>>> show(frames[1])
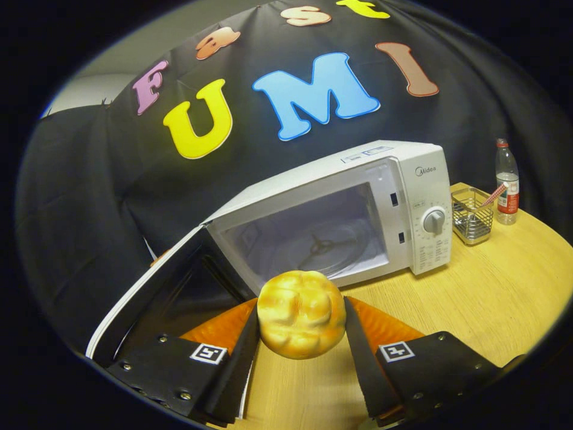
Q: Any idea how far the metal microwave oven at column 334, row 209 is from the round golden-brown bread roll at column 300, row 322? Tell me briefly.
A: Roughly 44.4 centimeters in a straight line.
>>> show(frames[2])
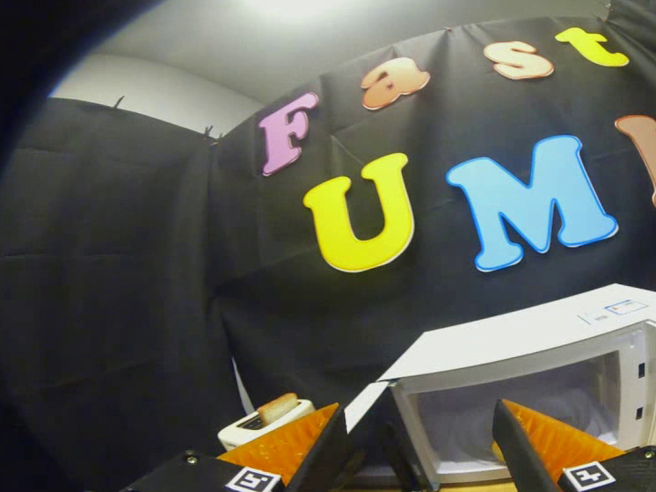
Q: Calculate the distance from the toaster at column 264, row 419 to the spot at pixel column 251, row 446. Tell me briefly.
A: Best guess: 40.8 centimeters.
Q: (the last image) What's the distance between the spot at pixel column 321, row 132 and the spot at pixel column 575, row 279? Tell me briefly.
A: ~84.4 centimeters
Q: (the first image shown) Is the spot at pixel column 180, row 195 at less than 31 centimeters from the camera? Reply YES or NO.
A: NO
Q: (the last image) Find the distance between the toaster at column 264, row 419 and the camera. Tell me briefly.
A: Around 41.8 centimeters.
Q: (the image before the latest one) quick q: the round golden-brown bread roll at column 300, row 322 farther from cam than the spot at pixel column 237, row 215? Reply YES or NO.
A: NO
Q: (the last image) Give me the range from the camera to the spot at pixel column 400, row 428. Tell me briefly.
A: Approximately 25.2 centimeters.
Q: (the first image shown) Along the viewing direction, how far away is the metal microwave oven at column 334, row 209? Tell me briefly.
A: Roughly 51.8 centimeters from the viewpoint.
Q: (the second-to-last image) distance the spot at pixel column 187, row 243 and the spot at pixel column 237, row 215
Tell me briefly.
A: Around 8.8 centimeters.
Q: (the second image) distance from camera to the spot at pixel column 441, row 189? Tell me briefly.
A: It's about 64.9 centimeters away.
